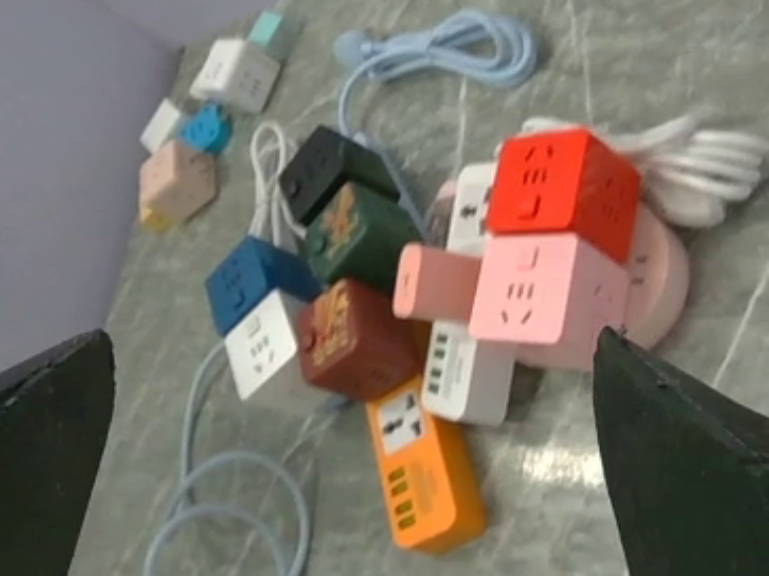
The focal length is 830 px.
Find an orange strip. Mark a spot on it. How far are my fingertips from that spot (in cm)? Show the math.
Where the fingertips would meet: at (348, 351), depth: about 14.9 cm
Orange strip: at (424, 471), depth: about 51.3 cm
Ahead = object depth - fingertip depth = 51.3 - 14.9 = 36.4 cm
Right of the fingertips: about 3.4 cm
Down from the fingertips: about 11.9 cm
Straight-line distance = sqrt(ahead^2 + right^2 + down^2) = sqrt(36.4^2 + 3.4^2 + 11.9^2) = 38.4 cm
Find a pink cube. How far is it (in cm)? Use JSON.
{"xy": [551, 291], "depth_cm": 42.6}
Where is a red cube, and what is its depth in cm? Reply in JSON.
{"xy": [564, 187], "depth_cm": 43.9}
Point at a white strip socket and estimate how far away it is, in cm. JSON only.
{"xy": [473, 371], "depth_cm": 49.1}
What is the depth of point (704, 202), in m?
0.45
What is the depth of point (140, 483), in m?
0.77
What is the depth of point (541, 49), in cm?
61.9
